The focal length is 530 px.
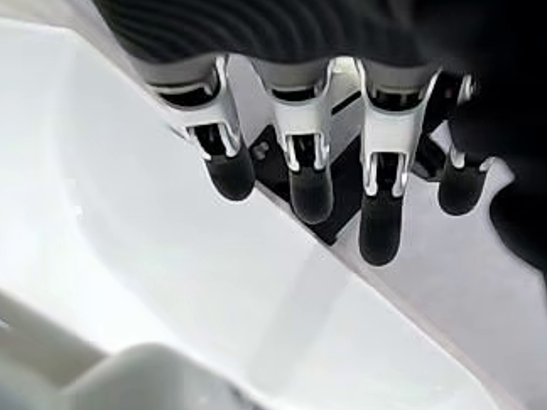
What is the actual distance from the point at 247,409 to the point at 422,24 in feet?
0.178

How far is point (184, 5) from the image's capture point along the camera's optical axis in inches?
3.44

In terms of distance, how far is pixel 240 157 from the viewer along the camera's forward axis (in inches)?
7.48

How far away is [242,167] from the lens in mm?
195

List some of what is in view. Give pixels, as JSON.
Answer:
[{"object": "white sink", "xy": [58, 176]}]

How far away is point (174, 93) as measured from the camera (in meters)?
0.135

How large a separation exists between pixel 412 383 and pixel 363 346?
0.072 metres

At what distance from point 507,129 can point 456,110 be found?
11 mm

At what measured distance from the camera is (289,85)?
0.136 metres

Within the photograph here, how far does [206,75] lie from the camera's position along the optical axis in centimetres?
12.6

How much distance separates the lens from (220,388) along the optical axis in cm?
7.3

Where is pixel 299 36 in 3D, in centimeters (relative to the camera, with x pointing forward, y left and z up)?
(8.9, -0.5, 2.6)

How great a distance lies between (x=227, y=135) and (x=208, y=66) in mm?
55

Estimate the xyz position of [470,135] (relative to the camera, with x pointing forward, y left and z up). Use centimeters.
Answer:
(6.2, -2.3, 0.8)

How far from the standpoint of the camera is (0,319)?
151 millimetres
